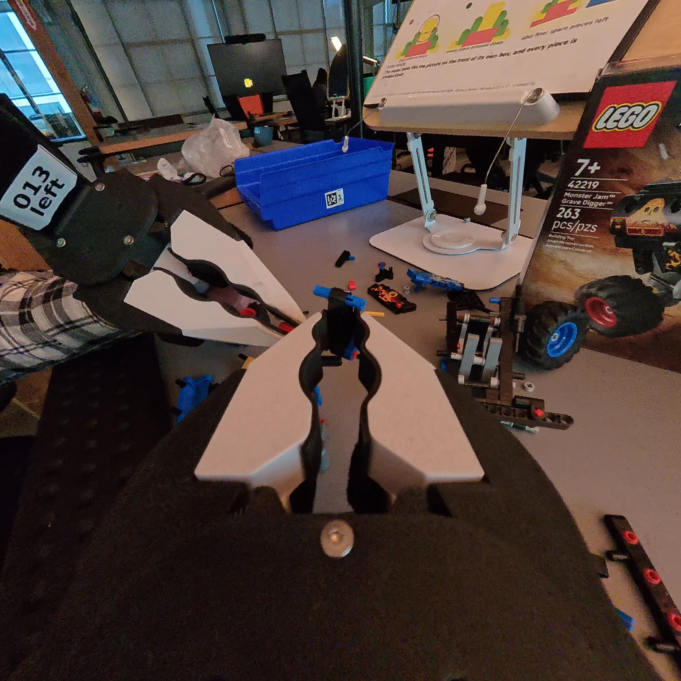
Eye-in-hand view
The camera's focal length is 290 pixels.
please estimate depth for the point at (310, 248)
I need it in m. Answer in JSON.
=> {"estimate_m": 0.487}
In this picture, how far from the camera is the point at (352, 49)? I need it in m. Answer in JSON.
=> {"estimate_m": 0.899}
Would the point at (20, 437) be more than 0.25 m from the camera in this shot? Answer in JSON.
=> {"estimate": true}
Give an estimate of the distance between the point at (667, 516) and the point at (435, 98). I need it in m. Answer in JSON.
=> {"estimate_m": 0.396}
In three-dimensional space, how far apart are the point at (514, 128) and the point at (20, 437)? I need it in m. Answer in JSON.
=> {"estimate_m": 0.774}
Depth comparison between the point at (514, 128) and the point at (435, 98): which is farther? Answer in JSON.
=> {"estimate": "point at (435, 98)"}
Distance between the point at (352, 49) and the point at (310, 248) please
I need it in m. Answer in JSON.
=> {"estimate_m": 0.870}
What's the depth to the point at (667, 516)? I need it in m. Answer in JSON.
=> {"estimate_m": 0.163}
